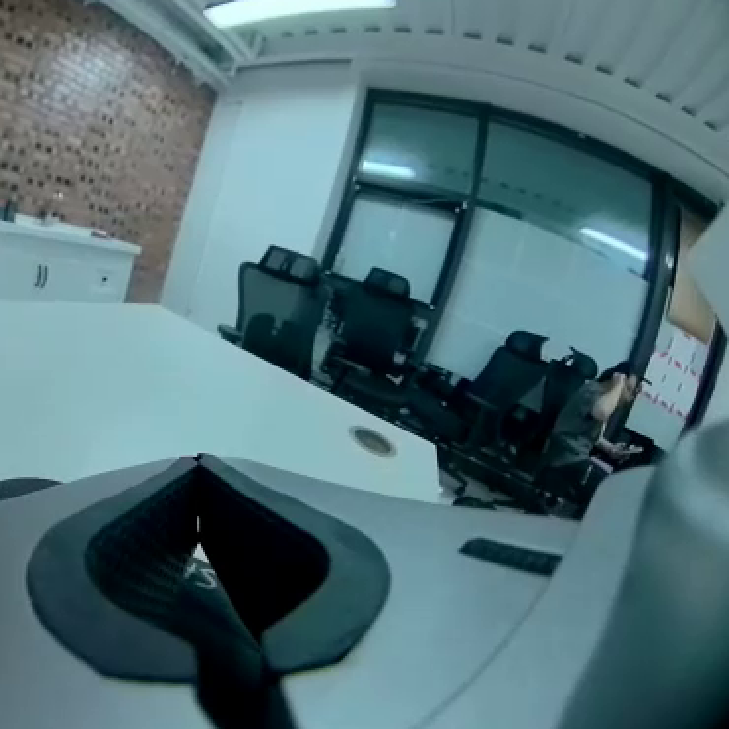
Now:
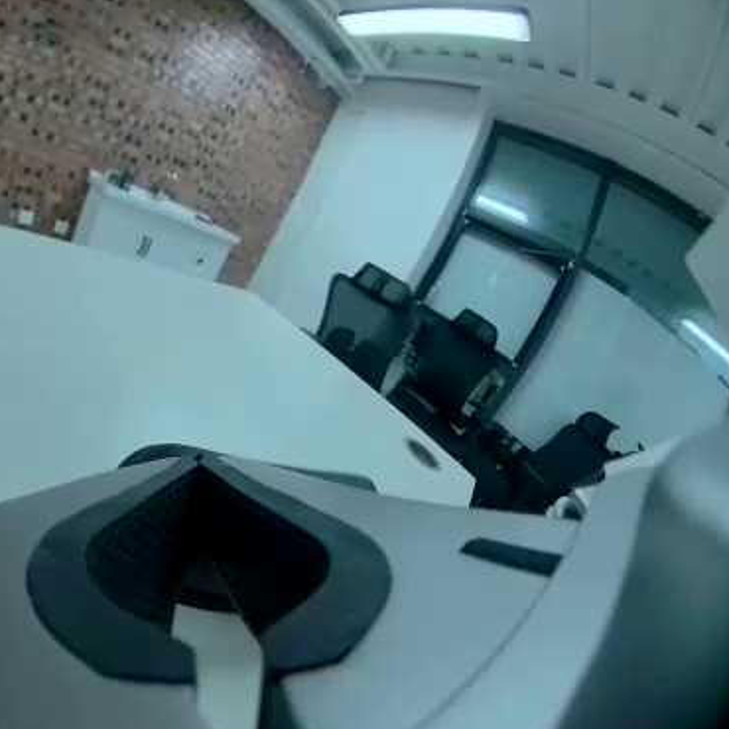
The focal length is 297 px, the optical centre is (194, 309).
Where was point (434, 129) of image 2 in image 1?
[312, 106]
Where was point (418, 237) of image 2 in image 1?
[314, 211]
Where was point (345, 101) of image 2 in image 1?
[222, 94]
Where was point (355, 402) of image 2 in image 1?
[294, 400]
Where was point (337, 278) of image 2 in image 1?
[245, 267]
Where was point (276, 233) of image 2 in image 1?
[178, 235]
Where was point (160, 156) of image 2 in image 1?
[42, 178]
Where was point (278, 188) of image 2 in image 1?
[171, 190]
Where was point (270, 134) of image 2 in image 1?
[153, 138]
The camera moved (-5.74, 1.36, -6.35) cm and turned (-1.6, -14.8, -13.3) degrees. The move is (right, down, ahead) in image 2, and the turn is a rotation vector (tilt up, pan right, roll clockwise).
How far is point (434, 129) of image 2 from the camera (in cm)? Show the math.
Same point in image 1: (312, 106)
Lens distortion: too large to triangulate
Estimated depth ~ 171.4 cm
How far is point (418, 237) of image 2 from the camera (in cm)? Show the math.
Same point in image 1: (314, 211)
Lens distortion: too large to triangulate
Estimated depth ~ 182.6 cm
